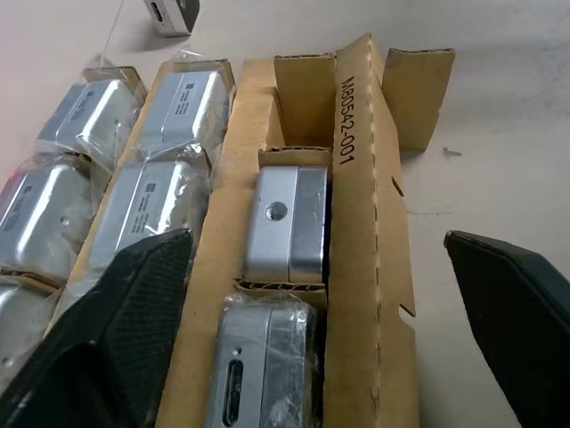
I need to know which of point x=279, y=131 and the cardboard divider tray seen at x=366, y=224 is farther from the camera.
point x=279, y=131
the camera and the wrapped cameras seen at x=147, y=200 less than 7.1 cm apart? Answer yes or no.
no
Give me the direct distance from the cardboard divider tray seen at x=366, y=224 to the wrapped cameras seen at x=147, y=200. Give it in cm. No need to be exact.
7
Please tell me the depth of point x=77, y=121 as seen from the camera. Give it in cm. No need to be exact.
14
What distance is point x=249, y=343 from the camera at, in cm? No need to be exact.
8
